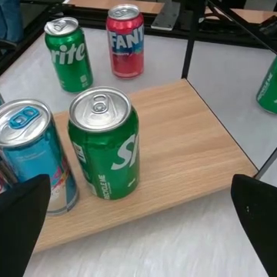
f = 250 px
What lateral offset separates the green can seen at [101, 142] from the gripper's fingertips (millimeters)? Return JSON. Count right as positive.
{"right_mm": -22}
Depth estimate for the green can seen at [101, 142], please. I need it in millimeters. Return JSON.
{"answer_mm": 207}
